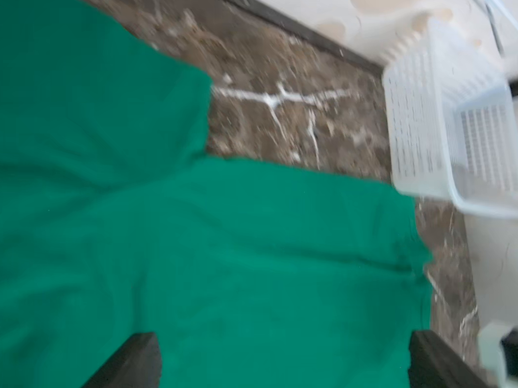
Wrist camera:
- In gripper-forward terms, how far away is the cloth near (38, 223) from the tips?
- About 0.114 m
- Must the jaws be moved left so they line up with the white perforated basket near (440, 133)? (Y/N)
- N
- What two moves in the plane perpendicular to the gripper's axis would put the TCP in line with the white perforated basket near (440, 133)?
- Right 0.203 m, then down 0.073 m
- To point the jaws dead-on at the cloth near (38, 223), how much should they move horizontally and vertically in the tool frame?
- Left 0.160 m, then down 0.045 m
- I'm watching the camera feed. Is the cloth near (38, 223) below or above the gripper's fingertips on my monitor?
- Above
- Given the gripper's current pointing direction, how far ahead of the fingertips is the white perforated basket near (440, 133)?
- About 0.327 m
